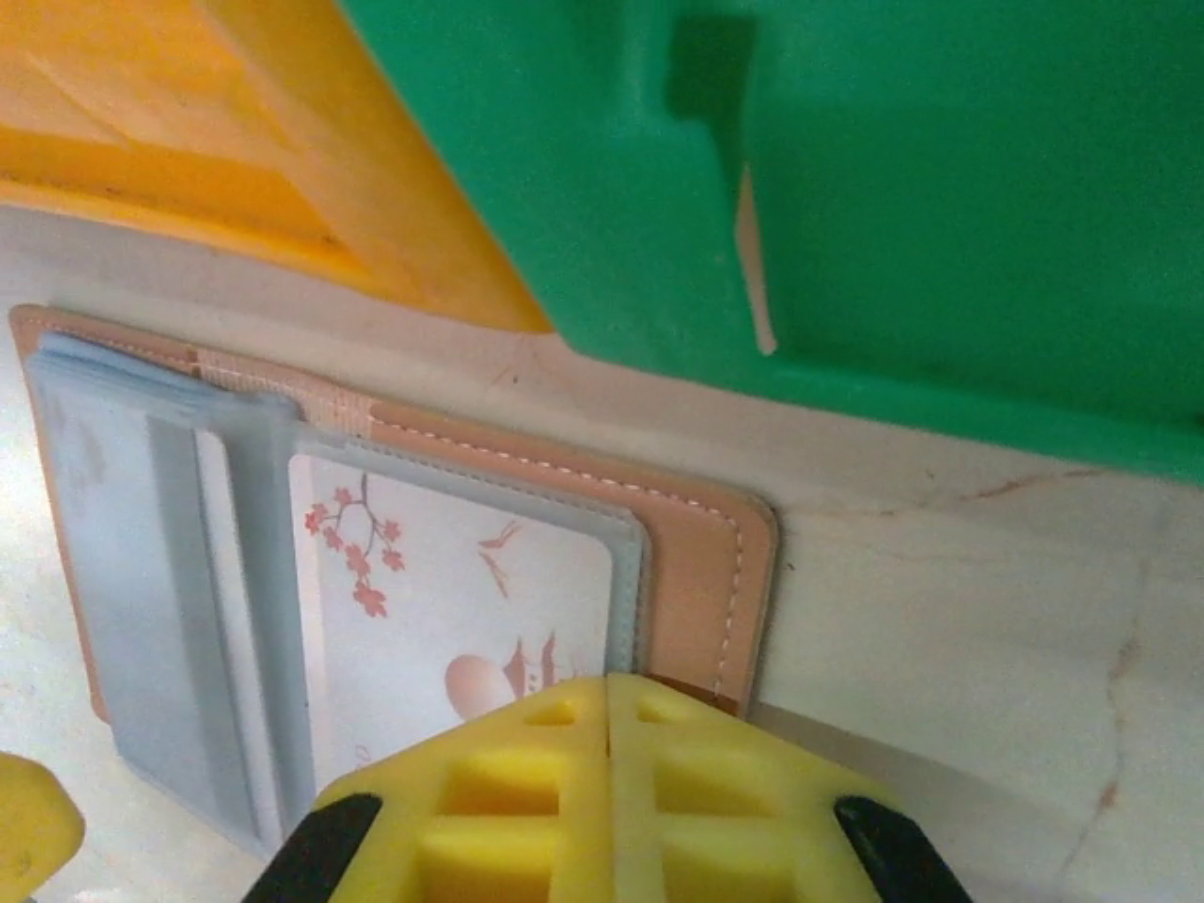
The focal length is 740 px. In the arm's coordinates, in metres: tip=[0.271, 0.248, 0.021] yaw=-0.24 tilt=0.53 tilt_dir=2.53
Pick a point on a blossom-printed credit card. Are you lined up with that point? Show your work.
Blossom-printed credit card: pixel (448, 606)
Spot straight below the gripper: (637, 683)
Offset right in the image ≈ -0.024 m
Offset up in the image ≈ 0.011 m
Image right, in the arm's axes = (cos(yaw), sin(yaw)) = (cos(-0.24), sin(-0.24)) = (0.971, -0.238)
Image up, in the arm's axes = (-sin(yaw), cos(yaw)) = (0.238, 0.971)
Move = offset right · image right + offset up · image up = -0.024 · (0.971, -0.238) + 0.011 · (0.238, 0.971) = (-0.021, 0.016) m
New position = tip + move = (0.271, 0.248) + (-0.021, 0.016) = (0.250, 0.264) m
Distance to move = √((-0.021)² + 0.016²) = 0.026 m
Lined up (within 0.02 m)? 0.026 ≥ 0.02, so no
